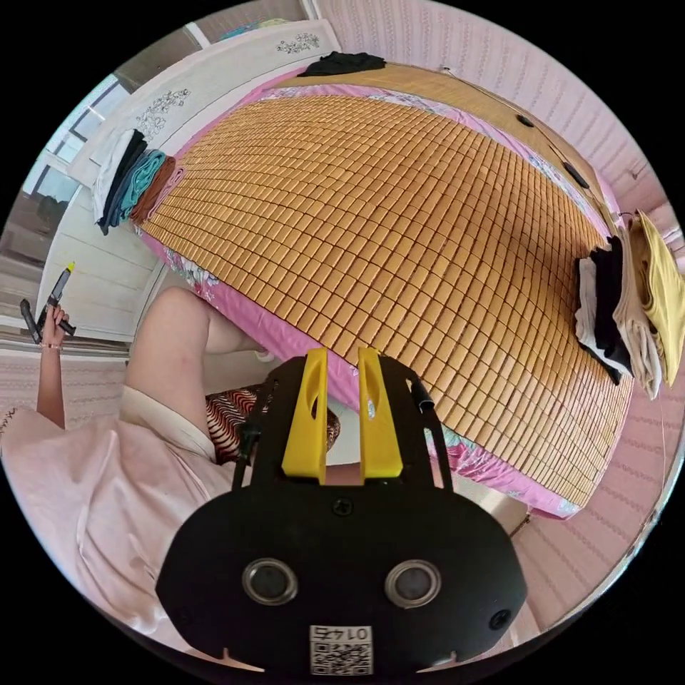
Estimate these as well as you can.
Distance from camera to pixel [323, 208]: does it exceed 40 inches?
no

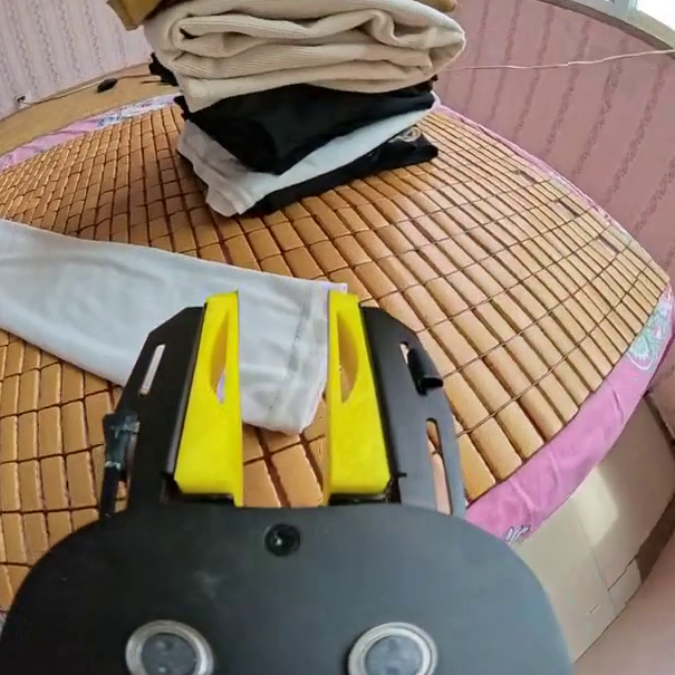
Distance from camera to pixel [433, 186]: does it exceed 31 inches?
no

